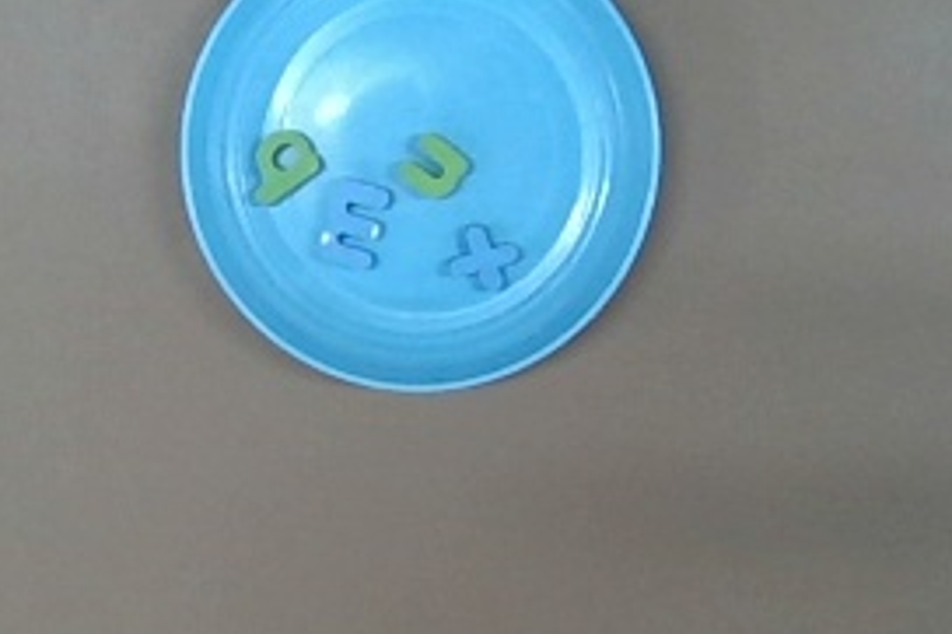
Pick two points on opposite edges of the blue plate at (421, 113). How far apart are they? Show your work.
Physical span ≈ 19.9 cm
Opposite edges: (183, 150), (659, 150)
Span in pixels = 659 - 183 = 476 px
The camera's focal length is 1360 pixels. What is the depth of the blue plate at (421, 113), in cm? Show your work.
Distance from the camera = focal length * physical span / span in pixels = 1360 * 19.9 / 476 = 56.9 cm
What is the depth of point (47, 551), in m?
0.62
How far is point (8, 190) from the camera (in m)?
0.60
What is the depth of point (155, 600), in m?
0.63
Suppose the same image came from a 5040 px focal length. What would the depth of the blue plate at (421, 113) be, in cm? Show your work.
Distance from the camera = focal length * physical span / span in pixels = 5040 * 19.9 / 476 = 210.7 cm
